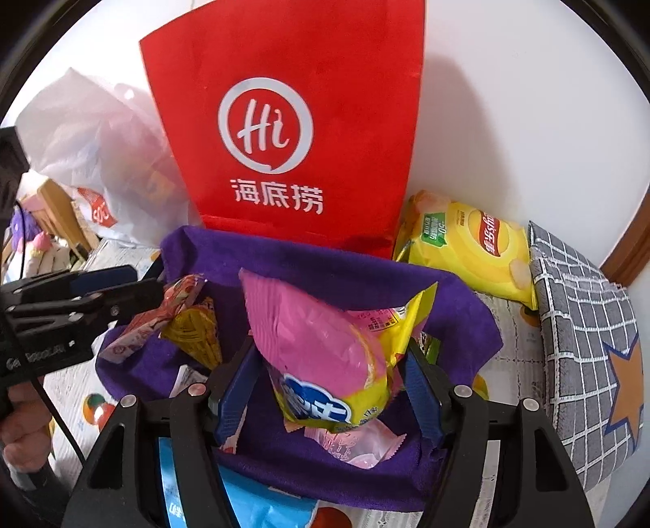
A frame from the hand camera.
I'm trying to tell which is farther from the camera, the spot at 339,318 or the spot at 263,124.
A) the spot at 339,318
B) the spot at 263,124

B

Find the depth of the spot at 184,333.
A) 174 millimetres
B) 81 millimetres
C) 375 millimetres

A

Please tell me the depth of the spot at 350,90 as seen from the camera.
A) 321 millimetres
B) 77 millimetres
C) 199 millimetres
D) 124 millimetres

D

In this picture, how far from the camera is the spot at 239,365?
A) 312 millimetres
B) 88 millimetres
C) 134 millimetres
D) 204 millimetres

B

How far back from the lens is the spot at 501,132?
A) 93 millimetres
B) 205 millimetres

B

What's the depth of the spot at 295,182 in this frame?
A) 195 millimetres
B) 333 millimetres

A

